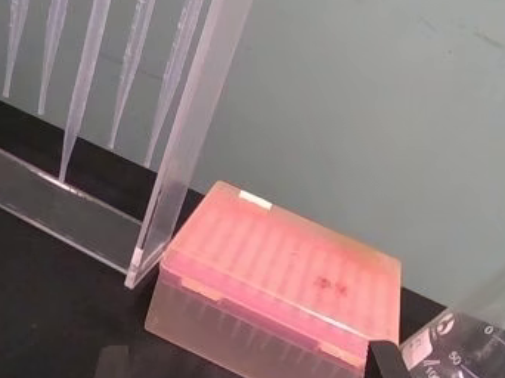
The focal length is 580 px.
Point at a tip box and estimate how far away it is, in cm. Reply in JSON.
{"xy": [272, 299], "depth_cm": 27.8}
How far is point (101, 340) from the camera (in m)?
0.291
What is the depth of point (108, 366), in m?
0.154
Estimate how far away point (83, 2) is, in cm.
72.6
